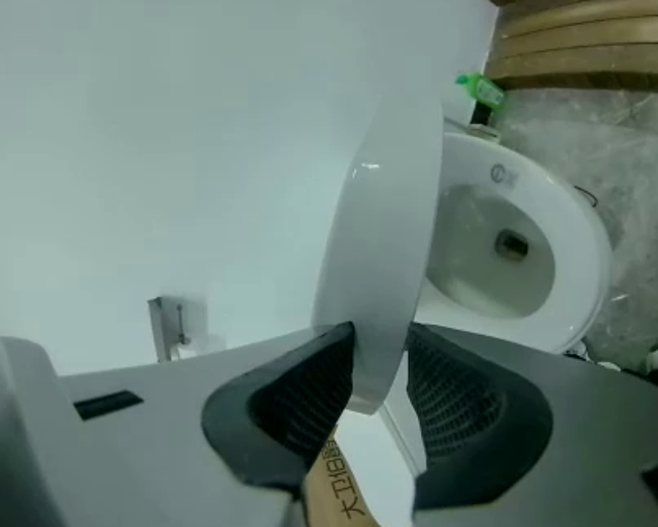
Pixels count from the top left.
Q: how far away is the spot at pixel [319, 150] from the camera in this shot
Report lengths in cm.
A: Approximately 69 cm.
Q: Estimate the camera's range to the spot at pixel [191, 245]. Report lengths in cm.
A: Somewhere near 75 cm.
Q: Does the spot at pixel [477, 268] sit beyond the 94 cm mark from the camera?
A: no
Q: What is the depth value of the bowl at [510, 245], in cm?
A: 54 cm or so.
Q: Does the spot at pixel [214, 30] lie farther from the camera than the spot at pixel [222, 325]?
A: no
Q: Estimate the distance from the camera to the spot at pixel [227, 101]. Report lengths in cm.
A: 58 cm or so.
